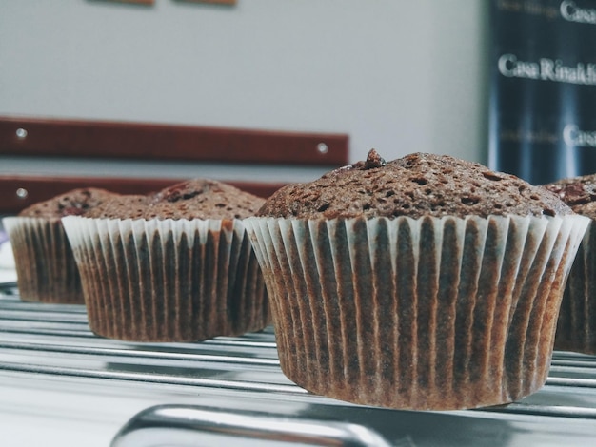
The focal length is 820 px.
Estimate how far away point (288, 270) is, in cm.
20.3
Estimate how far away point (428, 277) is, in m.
0.185
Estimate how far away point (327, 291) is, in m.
0.196
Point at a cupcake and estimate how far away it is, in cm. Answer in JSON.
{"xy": [416, 281], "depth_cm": 18.5}
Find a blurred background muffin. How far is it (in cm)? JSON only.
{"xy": [171, 264], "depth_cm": 24.2}
